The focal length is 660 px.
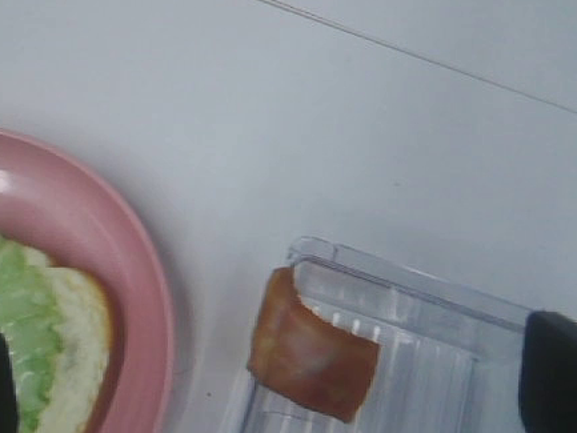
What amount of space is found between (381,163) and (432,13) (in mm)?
109

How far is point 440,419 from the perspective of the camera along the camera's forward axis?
1.128 ft

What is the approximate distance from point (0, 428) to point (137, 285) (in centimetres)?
20.5

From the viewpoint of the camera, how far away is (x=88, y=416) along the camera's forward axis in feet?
0.93

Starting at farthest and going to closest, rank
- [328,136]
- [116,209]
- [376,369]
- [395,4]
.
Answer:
[395,4]
[328,136]
[376,369]
[116,209]

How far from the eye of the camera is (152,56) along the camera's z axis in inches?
14.45

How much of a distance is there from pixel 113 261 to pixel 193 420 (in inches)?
3.32

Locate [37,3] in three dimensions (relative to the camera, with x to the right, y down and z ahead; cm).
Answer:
(-13.8, -11.8, 36.1)

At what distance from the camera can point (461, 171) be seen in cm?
38.8

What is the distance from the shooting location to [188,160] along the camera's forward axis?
35.4 cm

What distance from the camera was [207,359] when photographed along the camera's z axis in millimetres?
327

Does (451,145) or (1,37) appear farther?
(451,145)

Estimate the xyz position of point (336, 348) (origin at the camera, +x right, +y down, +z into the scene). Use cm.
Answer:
(2.4, 6.5, 33.4)

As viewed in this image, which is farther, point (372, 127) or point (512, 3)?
point (512, 3)

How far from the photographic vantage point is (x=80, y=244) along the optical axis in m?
0.32

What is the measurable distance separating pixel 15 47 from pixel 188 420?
214mm

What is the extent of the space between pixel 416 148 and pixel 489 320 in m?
0.11

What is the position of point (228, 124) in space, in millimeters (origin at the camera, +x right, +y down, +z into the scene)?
(-33, -51, 365)

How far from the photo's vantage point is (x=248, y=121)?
0.37m

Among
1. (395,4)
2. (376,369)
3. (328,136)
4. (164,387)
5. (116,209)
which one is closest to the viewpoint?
(164,387)

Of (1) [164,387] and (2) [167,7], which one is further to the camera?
(2) [167,7]

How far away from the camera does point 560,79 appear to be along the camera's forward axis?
423mm

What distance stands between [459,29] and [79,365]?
11.65 inches
